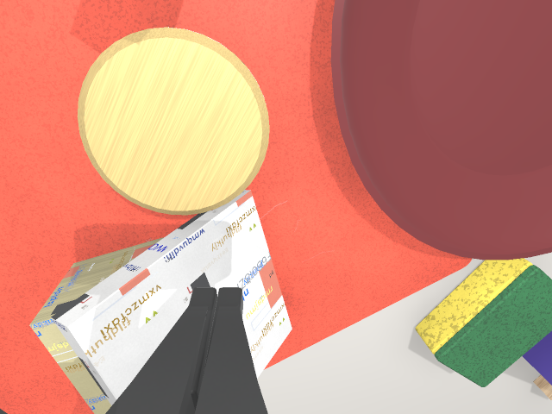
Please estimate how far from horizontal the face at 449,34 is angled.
0°

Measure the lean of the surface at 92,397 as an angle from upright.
90°

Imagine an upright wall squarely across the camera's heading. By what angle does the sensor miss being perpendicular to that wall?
25°

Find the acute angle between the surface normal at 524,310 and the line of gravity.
0°

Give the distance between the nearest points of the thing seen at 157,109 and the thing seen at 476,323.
18.7 centimetres

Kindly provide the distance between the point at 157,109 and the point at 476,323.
24.3 centimetres

